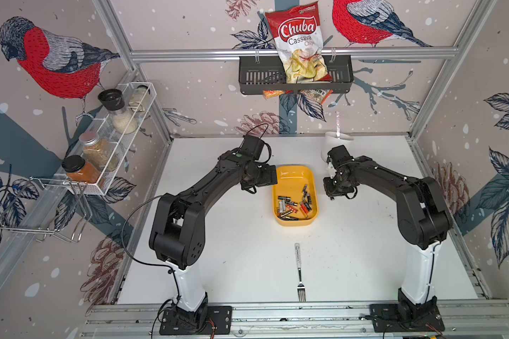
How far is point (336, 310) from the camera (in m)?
0.775
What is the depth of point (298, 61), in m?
0.865
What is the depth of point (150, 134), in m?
1.145
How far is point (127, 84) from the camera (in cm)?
90.7
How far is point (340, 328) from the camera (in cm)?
73.6
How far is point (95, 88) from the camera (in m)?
0.816
